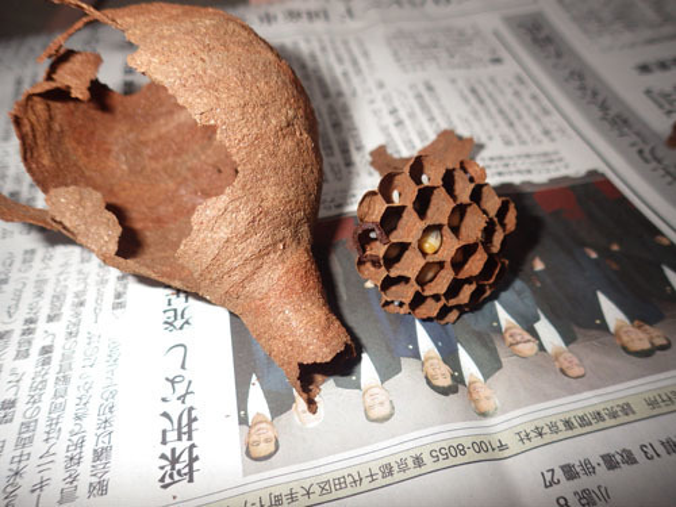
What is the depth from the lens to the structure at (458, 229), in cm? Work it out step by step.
Edges: (428, 155), (428, 320)
Actual size parallel to the image plane ≈ 4.1 cm
Apparent size = 320 - 155 = 165 px
Focal length ≈ 490 px
Distance = focal length × actual size / apparent size = 490 × 4.1 / 165 = 12.2 cm
